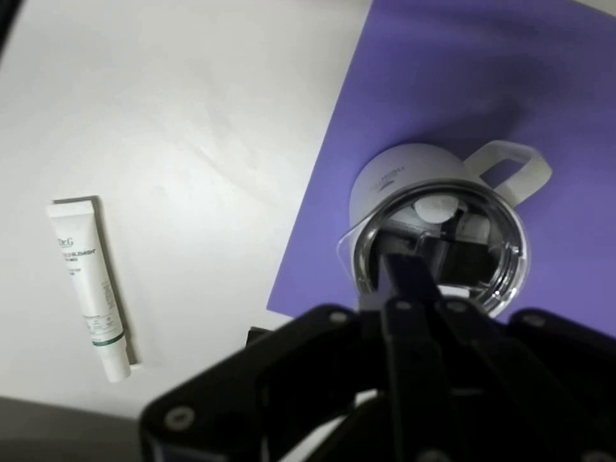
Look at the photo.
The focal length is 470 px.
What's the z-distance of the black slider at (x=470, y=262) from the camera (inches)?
9.2 in

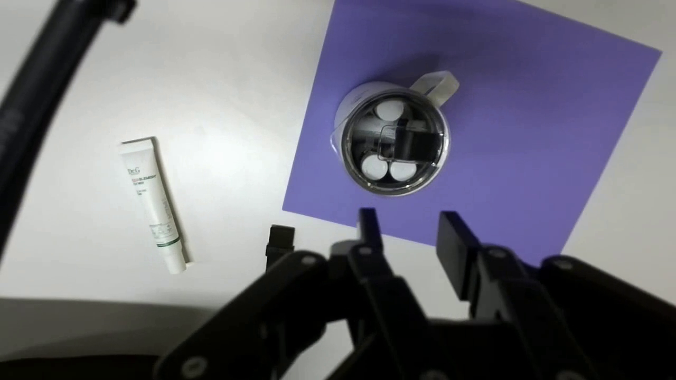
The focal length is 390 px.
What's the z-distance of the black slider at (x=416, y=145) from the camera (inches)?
12.1 in

